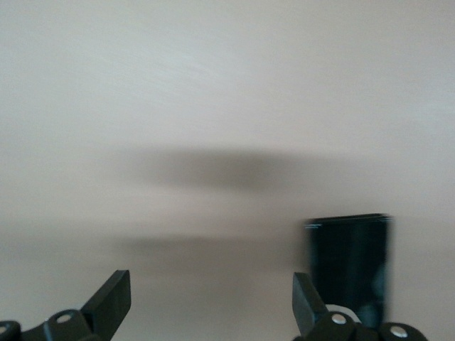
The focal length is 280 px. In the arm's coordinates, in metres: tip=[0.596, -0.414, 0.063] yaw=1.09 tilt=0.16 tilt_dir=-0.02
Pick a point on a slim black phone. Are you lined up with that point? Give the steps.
Slim black phone: at (348, 245)
Where the gripper would land: (211, 227)
Gap right in the image ≈ 0.114 m
Gap up in the image ≈ -0.015 m
Image right, in the arm's axes = (cos(yaw), sin(yaw)) = (cos(1.09), sin(1.09)) = (0.462, 0.887)
Image up, in the arm's axes = (-sin(yaw), cos(yaw)) = (-0.887, 0.462)
Move = gap right × image right + gap up × image up = 0.114 × (0.462, 0.887) + (-0.015) × (-0.887, 0.462) = (0.066, 0.094) m
Target = tip + move = (0.596, -0.414) + (0.066, 0.094) = (0.662, -0.320) m
Distance to move = √(0.066² + 0.094²) = 0.115 m
Lined up (within 0.02 m)? 0.115 ≥ 0.02, so no
